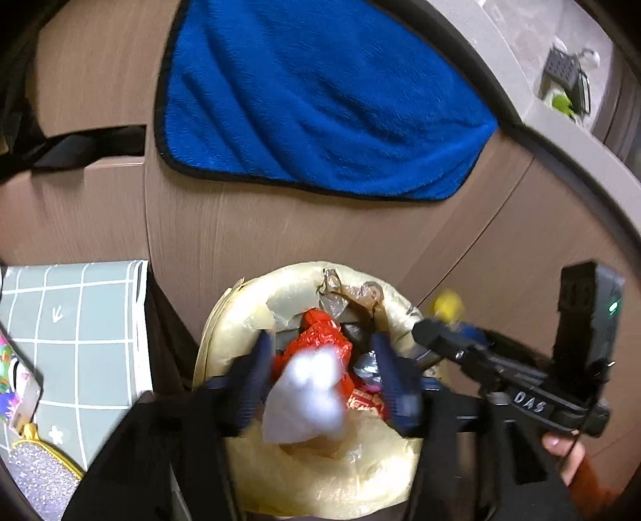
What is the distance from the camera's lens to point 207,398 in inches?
2.71

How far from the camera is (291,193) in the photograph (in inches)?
8.42

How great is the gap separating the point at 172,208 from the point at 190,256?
0.057m

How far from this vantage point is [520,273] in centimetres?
26.9

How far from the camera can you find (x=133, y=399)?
111mm

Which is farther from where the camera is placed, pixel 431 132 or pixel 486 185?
pixel 486 185

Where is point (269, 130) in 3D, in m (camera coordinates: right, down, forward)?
(-0.037, -0.099, 0.151)

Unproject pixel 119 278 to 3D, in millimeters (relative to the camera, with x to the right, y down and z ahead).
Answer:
(-169, 7, 154)

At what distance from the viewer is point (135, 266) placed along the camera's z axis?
16.8cm

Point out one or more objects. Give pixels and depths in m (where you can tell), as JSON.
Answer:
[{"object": "blue towel", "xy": [320, 100], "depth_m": 0.147}, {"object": "yellowish bag", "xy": [248, 304], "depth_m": 0.196}, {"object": "grey checked cloth", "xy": [80, 320]}, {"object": "white crumpled tissue", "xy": [308, 396]}]

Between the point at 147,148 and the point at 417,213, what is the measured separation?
318 millimetres

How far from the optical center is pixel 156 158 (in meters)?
0.135

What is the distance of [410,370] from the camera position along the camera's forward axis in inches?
3.28

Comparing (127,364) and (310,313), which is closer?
(127,364)

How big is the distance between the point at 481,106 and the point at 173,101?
1.006ft

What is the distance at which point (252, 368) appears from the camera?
3.48 inches

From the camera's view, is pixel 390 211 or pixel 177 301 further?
pixel 390 211

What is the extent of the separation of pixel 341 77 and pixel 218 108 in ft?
0.290
